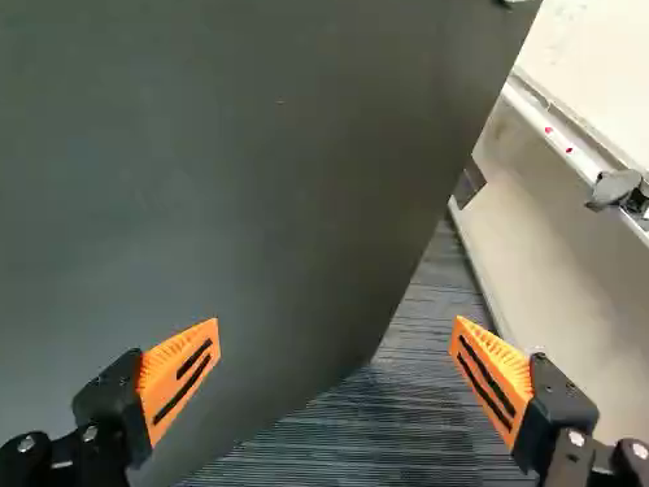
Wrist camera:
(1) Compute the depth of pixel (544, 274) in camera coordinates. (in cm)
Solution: roughly 101.9 centimeters
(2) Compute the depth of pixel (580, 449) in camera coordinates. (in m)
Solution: roughly 0.094 meters
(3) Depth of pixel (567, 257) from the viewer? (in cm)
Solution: roughly 94.5 centimeters
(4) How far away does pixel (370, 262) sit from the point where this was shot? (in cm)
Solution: roughly 56.2 centimeters
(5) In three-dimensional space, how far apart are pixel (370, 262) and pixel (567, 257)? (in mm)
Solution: roughly 778 millimeters
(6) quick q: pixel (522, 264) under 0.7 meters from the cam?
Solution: no
